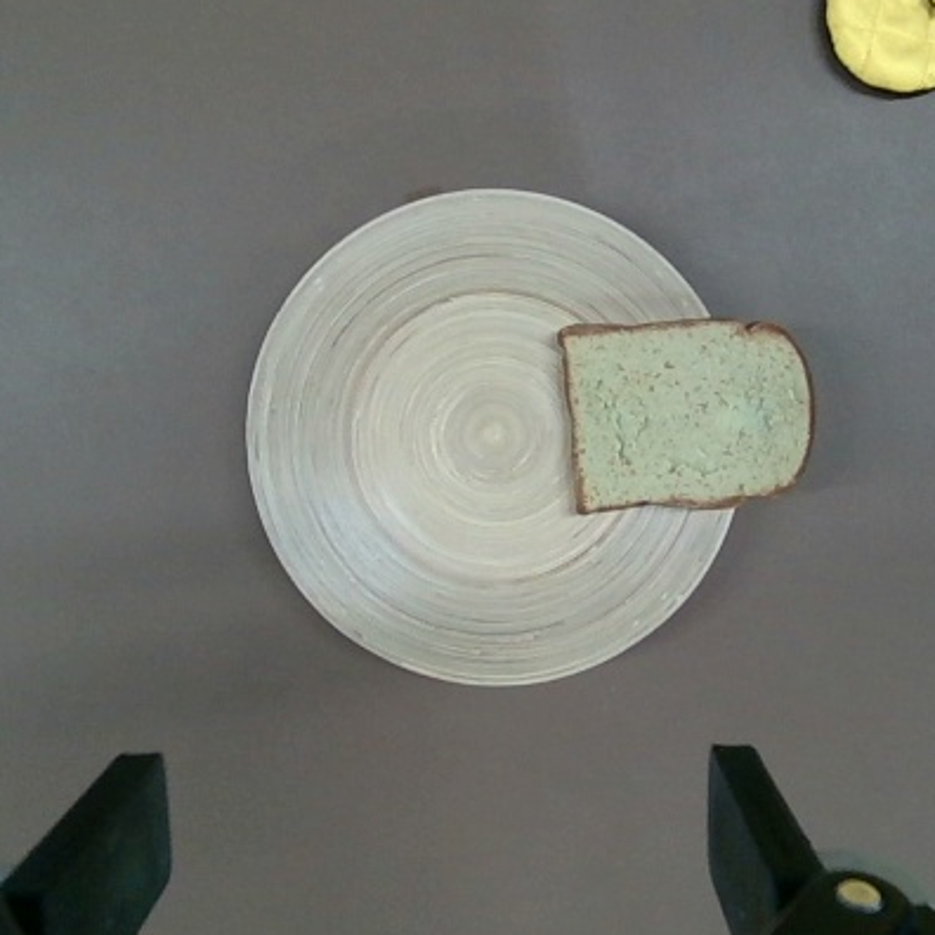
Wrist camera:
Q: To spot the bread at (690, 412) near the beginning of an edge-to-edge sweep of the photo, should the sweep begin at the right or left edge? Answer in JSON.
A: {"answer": "right"}
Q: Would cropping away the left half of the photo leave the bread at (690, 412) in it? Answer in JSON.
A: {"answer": "yes"}
